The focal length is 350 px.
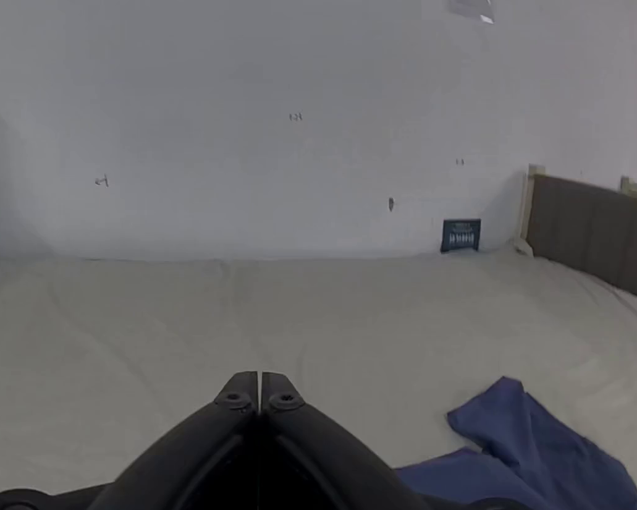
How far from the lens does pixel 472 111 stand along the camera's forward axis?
115.9cm

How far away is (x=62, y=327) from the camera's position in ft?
1.93

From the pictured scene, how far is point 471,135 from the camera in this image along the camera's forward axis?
3.889 ft

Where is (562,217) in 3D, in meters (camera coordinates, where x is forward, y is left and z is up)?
(1.053, -0.859, 0.107)

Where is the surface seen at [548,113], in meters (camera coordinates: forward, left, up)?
(1.229, -1.006, 0.560)

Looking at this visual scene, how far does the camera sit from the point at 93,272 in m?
0.87

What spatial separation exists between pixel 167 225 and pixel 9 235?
2.132ft

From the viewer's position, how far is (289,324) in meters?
0.73

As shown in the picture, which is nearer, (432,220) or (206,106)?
(206,106)

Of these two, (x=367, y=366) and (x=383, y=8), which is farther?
(x=383, y=8)

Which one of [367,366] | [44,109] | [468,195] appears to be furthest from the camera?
[468,195]

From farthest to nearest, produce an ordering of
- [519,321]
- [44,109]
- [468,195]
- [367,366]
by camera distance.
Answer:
[468,195] → [44,109] → [519,321] → [367,366]

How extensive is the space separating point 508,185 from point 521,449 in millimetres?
1138

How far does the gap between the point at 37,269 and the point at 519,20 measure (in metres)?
1.98

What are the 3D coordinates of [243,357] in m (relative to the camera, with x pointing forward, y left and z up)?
(0.605, 0.129, -0.184)

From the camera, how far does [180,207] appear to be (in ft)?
3.47

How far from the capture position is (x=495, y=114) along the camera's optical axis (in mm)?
1180

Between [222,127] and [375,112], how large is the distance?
1.653 feet

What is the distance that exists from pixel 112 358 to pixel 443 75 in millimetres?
1280

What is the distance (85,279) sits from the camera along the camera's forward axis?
2.703 ft

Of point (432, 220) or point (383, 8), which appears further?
point (432, 220)

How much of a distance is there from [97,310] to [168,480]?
0.78m

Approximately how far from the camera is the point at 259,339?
2.188 ft
